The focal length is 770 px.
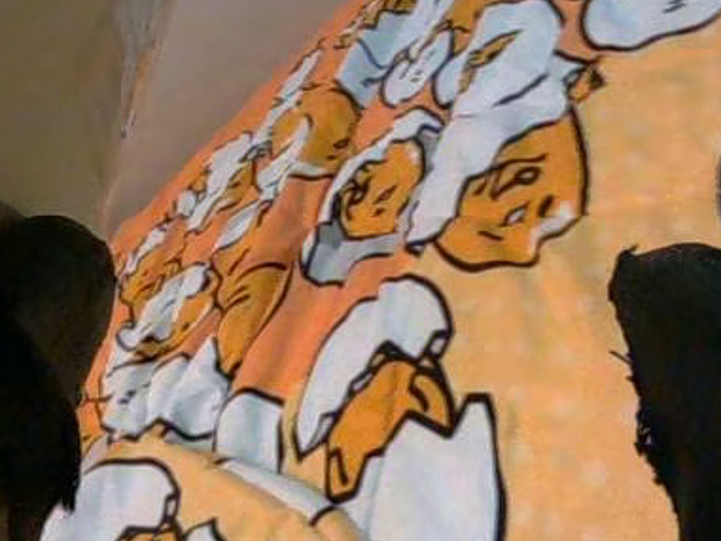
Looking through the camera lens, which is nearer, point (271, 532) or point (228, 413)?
point (271, 532)

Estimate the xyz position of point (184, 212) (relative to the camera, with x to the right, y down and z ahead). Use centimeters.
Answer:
(-25.8, -8.4, 110.7)

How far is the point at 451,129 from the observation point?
1.937 ft

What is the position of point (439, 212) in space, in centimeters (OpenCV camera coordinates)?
(5.3, -4.0, 52.8)

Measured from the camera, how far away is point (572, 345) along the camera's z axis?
1.204ft

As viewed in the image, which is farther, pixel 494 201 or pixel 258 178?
pixel 258 178

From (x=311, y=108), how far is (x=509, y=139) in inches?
19.08

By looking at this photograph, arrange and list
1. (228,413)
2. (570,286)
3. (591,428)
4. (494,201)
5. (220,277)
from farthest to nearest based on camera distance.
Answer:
1. (220,277)
2. (228,413)
3. (494,201)
4. (570,286)
5. (591,428)

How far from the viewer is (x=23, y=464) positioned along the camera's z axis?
0.228 feet

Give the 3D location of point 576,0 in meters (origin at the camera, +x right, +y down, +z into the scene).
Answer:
(0.160, -0.200, 0.566)

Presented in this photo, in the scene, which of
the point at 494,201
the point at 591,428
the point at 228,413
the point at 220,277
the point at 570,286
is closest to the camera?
the point at 591,428

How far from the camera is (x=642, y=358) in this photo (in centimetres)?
10.1

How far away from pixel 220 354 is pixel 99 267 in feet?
1.852

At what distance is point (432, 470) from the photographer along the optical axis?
0.395m

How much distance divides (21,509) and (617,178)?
0.387 m

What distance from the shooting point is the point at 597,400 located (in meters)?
0.338

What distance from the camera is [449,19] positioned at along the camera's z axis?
29.94 inches

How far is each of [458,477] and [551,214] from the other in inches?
6.08

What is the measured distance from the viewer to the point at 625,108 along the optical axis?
0.445 metres

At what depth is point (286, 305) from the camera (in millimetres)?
632

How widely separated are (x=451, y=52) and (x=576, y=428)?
458 mm

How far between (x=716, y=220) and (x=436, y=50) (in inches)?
17.43
